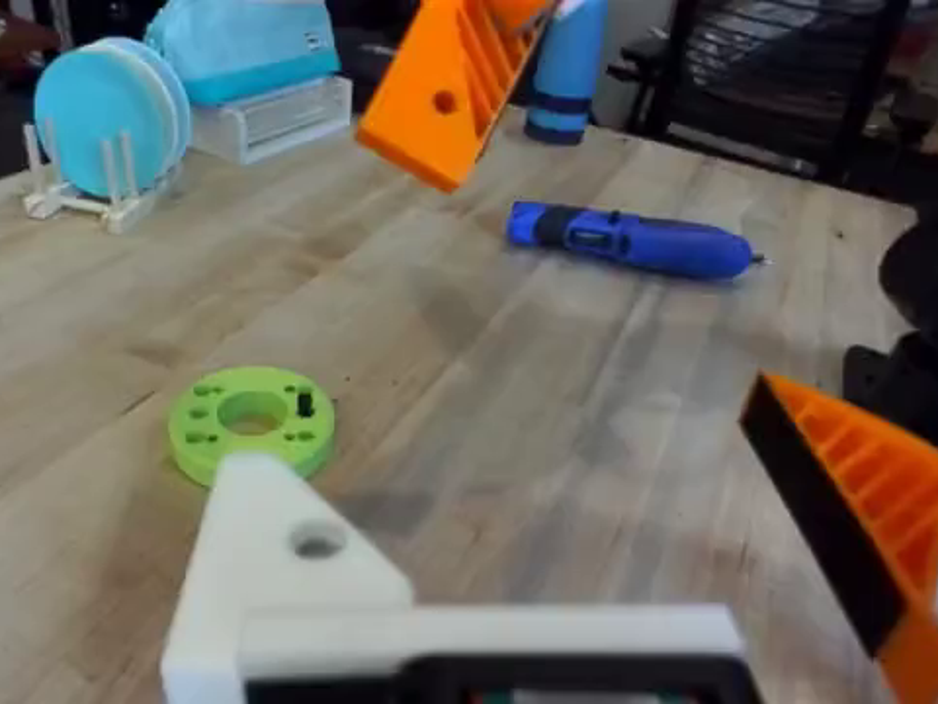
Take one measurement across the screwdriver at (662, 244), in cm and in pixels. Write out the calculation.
Physical size ≈ 24.3 cm
Edges: (508, 219), (766, 262)
Apparent size = sqrt((766 - 508)^2 + (262 - 219)^2) = 262 px
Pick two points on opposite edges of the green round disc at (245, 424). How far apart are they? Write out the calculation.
Physical size ≈ 8.8 cm
Edges: (168, 432), (334, 416)
Apparent size = sqrt((334 - 168)^2 + (432 - 416)^2) = 167 px
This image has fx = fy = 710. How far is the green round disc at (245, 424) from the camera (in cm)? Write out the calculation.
Depth = focal length * physical size / apparent size = 710 * 8.8 / 167 = 37.4 cm
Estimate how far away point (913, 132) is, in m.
1.471
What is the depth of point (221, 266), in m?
0.550
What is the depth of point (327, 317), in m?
0.510
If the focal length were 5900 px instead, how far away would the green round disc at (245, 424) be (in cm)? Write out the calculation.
Depth = focal length * physical size / apparent size = 5900 * 8.8 / 167 = 310.9 cm
